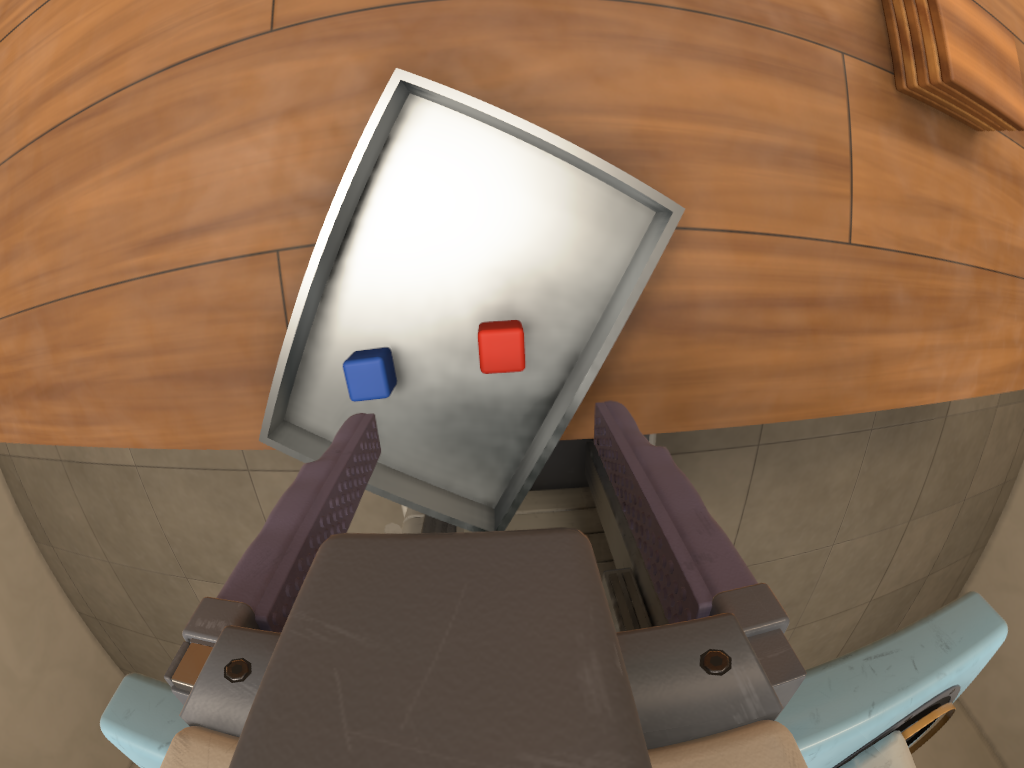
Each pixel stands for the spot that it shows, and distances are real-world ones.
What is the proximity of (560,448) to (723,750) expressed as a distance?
889 mm

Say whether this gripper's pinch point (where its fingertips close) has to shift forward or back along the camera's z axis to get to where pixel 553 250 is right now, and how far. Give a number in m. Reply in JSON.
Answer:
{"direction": "forward", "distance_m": 0.071}

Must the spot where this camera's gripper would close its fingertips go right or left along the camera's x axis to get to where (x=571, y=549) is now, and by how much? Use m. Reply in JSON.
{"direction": "right", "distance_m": 0.016}

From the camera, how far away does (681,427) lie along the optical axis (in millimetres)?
284

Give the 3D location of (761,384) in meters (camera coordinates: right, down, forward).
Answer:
(0.168, 0.000, 0.276)

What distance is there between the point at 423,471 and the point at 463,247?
141 mm

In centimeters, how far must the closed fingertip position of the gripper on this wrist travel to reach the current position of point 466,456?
11.8

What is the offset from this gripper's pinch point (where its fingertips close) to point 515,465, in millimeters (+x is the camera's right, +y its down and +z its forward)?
(12, 35, 116)

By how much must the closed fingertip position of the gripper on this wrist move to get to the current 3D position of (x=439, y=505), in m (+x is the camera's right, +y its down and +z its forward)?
(-0.035, 0.058, 0.103)

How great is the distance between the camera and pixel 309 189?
0.224 m

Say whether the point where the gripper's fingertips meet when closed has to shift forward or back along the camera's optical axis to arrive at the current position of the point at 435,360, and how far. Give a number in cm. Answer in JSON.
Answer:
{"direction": "forward", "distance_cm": 9.0}

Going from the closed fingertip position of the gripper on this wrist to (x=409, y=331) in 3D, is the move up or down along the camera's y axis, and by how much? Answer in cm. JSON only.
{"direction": "up", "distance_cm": 4.6}

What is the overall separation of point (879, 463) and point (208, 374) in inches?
73.27

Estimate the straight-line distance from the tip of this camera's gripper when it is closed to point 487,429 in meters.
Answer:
0.107

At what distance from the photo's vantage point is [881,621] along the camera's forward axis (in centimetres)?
166.0

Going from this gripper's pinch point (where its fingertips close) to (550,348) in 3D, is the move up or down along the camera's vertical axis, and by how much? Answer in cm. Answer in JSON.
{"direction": "up", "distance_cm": 3.7}

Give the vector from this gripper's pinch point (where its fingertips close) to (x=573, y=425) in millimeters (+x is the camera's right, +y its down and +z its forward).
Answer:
(48, 9, 112)

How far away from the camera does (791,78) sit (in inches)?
8.05

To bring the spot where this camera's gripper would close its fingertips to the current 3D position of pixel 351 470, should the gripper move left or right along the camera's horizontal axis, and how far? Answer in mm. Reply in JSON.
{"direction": "left", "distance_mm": 39}

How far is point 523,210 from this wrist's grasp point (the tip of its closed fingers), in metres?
0.127
